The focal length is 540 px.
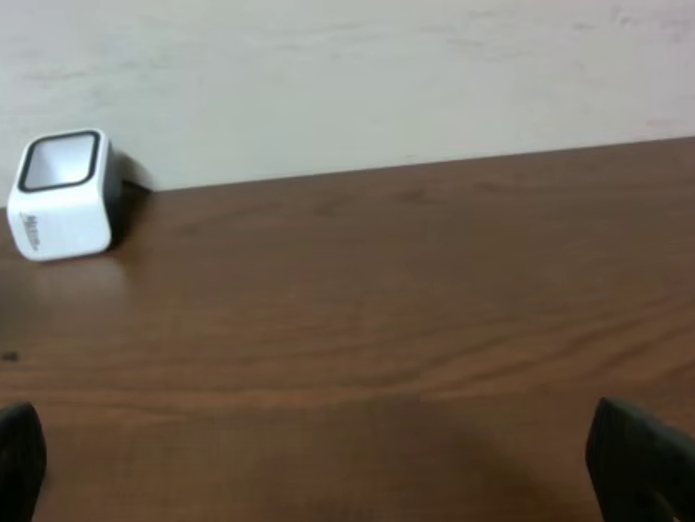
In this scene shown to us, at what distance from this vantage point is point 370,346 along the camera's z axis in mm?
364

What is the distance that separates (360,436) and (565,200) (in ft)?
1.071

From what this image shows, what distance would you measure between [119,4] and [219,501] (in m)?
0.455

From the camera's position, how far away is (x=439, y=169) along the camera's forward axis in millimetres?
602

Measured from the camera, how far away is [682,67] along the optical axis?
0.566 metres

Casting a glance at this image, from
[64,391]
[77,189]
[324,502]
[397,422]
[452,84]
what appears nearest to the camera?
[324,502]

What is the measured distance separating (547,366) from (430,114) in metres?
0.323

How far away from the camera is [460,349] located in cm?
35.5

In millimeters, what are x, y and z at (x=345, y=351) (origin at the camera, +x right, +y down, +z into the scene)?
(-2, 60, 362)

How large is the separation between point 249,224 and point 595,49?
1.263 ft

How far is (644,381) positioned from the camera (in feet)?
1.065

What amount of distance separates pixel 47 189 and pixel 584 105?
53.9 centimetres

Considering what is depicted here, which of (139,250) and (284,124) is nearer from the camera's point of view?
(139,250)

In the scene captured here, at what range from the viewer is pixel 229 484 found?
27.9cm

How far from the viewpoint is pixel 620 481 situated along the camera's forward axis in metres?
0.091

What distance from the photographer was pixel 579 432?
296 mm

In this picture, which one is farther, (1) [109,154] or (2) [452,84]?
(2) [452,84]

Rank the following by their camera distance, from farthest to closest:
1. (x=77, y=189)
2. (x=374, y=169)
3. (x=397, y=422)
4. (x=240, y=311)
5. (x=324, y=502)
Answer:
(x=374, y=169), (x=77, y=189), (x=240, y=311), (x=397, y=422), (x=324, y=502)

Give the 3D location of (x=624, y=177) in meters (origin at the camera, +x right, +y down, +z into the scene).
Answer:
(0.271, -0.082, 0.549)

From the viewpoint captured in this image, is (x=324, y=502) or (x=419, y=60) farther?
(x=419, y=60)

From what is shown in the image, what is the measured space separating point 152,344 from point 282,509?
169mm

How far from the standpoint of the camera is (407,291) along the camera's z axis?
415 millimetres

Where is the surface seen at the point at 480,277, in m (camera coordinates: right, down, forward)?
(0.101, 0.013, 0.423)
